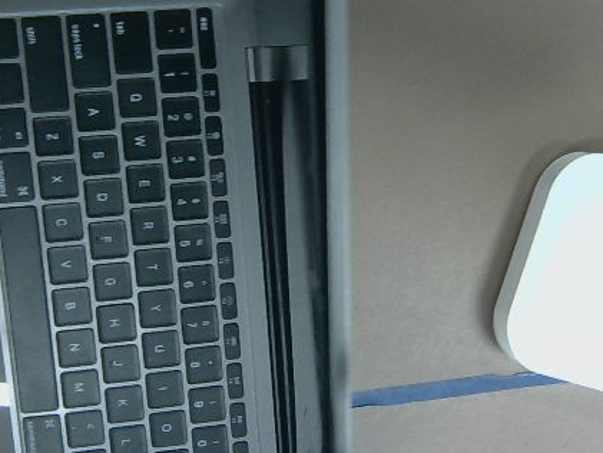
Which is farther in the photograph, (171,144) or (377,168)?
(377,168)

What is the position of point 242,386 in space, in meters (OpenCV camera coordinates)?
(-0.029, 0.077, 0.328)

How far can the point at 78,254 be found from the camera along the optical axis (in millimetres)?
302

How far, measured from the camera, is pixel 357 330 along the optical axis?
35.0 centimetres

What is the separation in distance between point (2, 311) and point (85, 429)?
0.07 m

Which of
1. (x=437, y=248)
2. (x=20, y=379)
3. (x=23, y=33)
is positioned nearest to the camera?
(x=23, y=33)

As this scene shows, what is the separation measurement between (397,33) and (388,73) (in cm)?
2.0

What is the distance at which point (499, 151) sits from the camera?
13.95 inches

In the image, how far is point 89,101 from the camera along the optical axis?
0.962ft

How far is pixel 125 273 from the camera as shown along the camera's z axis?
307mm

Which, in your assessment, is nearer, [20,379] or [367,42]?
[20,379]

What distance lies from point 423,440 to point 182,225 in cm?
17.8

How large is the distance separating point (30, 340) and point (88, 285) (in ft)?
0.12

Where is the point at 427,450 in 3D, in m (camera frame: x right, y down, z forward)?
(0.068, 0.121, 0.370)

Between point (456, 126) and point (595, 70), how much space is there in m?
0.09

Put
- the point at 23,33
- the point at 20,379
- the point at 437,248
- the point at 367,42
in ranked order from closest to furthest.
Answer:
the point at 23,33 < the point at 20,379 < the point at 367,42 < the point at 437,248

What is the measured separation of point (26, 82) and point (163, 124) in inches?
2.46

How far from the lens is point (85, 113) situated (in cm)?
29.4

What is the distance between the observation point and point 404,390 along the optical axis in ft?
1.19

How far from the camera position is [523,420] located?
38.2 cm

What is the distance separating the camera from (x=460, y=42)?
1.116ft

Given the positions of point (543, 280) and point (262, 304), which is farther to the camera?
point (543, 280)

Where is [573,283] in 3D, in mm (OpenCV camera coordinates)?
(145, 30, 362)
